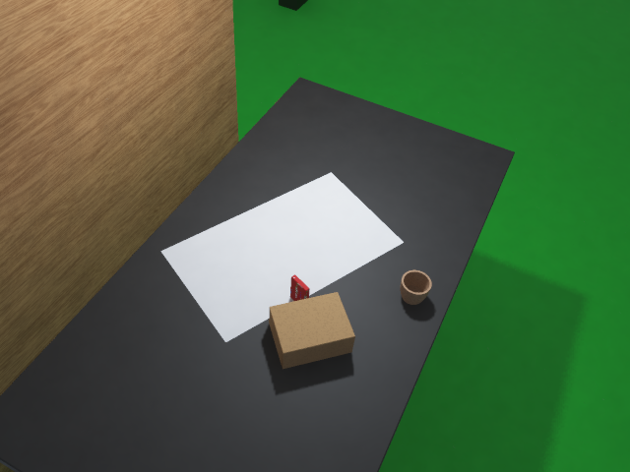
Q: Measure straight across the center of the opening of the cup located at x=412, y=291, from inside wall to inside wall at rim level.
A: 4.5 cm
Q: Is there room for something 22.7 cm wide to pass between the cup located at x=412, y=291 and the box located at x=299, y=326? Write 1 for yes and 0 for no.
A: 0
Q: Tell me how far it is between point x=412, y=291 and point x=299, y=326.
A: 23.4 cm
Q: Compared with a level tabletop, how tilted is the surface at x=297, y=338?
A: 0 deg
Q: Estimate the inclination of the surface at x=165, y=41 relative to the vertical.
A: 0 deg
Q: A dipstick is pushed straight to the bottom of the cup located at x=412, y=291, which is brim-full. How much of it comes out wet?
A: 3.5 cm
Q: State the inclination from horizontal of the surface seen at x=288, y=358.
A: 90 deg
